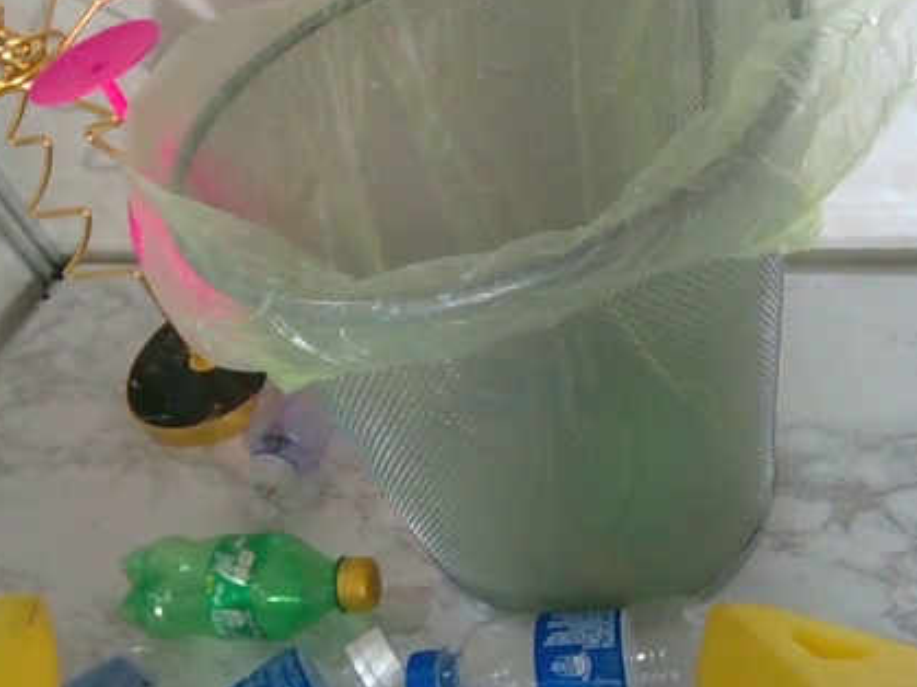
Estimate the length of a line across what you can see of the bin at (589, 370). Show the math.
Real span: about 29.1 cm
Edges: (151, 85), (781, 308)
Apparent span = sqrt((781 - 151)^2 + (308 - 85)^2) = 668 px
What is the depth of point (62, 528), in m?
0.651
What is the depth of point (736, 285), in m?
0.300
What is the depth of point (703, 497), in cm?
38.0
